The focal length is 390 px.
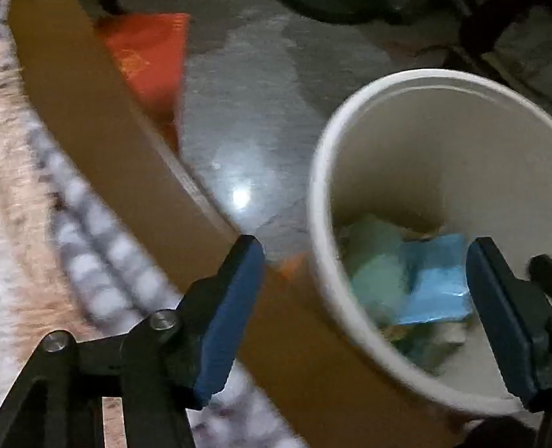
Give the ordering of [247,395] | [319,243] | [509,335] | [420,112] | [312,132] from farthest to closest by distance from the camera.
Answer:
[312,132]
[420,112]
[319,243]
[247,395]
[509,335]

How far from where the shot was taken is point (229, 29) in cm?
90.6

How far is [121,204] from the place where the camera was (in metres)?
0.203

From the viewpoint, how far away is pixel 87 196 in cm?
17.9

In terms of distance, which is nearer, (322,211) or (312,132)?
(322,211)

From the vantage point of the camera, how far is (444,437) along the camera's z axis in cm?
17.0

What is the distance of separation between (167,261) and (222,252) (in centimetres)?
2.9

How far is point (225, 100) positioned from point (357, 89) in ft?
1.033

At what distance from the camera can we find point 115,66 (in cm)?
24.3

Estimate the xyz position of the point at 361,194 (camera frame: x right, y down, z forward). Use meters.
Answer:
(0.086, -0.029, 0.391)

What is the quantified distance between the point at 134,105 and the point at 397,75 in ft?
0.617

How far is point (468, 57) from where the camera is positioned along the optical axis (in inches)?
33.81

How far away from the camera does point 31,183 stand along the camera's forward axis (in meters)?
0.176

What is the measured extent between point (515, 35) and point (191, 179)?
904 millimetres

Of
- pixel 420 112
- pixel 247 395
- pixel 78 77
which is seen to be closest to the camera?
pixel 247 395

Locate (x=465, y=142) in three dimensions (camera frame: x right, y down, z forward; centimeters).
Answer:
(17.8, -7.4, 33.5)

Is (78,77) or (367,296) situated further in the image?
(367,296)

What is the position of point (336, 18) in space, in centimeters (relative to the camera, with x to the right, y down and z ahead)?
(14.9, -55.3, 95.6)

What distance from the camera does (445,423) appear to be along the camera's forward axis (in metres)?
0.174

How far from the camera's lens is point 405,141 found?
33.2cm

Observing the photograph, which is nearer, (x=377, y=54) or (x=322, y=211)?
(x=322, y=211)

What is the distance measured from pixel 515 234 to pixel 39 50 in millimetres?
465

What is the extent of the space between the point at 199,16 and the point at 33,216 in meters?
0.909
